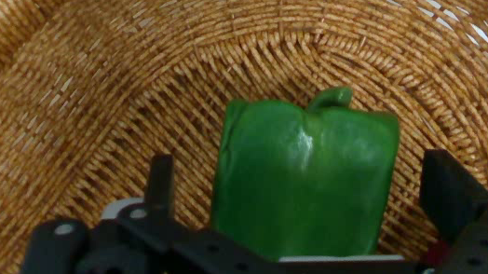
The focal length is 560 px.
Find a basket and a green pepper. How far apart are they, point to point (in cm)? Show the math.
Basket: pixel (91, 68), depth ≈ 24.5 cm
Green pepper: pixel (306, 176), depth ≈ 18.4 cm
Offset across the image ≈ 9.1 cm
Depth offset = 24.5 - 18.4 = 6.1 cm
Straight-line distance = sqrt(offset across the image^2 + depth offset^2) = sqrt(9.1^2 + 6.1^2) = 11.0 cm
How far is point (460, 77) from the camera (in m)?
0.240
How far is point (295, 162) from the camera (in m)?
0.185
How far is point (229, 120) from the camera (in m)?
0.197
